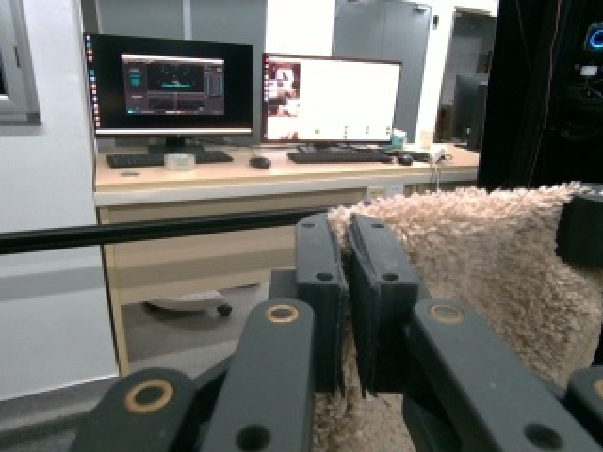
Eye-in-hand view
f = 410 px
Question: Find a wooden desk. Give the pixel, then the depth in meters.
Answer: <276, 179>, 1.39 m

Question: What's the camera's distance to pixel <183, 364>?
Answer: 1.54 m from the camera.

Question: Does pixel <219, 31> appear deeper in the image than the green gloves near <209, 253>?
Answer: I'd need a view that shows the green gloves, and this one doesn't.

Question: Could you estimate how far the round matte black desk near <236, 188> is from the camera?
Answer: This photo doesn't show any round matte black desk.

